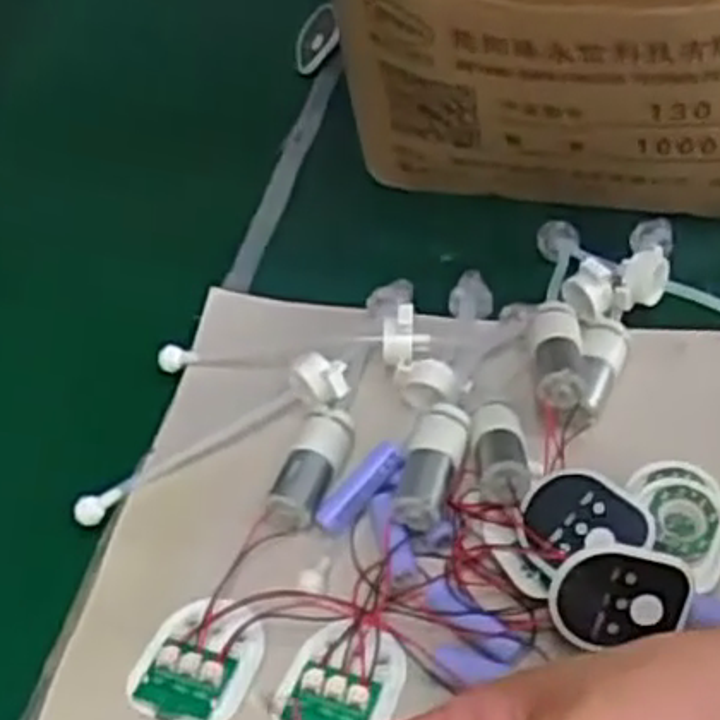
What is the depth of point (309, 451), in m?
0.534
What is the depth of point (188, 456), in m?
0.540
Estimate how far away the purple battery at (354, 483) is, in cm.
52.1
